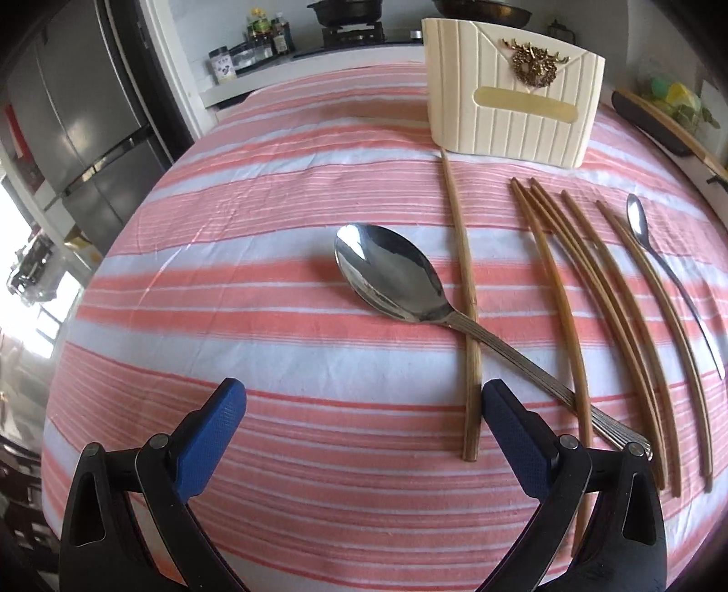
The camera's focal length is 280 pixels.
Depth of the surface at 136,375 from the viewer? 131 millimeters
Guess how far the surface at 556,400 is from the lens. 97 millimeters
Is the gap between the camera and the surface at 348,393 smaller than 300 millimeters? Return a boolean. true
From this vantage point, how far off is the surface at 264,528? 83 millimeters
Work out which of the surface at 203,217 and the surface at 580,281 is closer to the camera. the surface at 580,281
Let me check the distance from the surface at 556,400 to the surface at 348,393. 93 millimeters
